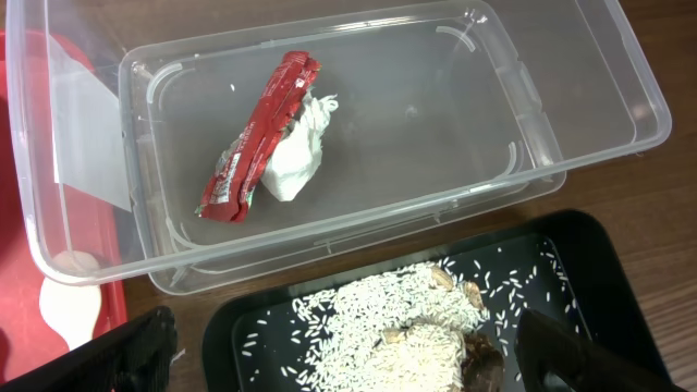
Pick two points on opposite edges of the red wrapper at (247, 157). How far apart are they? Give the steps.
Physical span ≈ 12.9 cm
Edge pixels: (216, 219), (301, 52)
Apparent span = √((301 − 216)² + (219 − 52)²) = 187 px
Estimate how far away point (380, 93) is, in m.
0.286
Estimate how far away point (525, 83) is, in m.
0.290
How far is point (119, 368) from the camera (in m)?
0.072
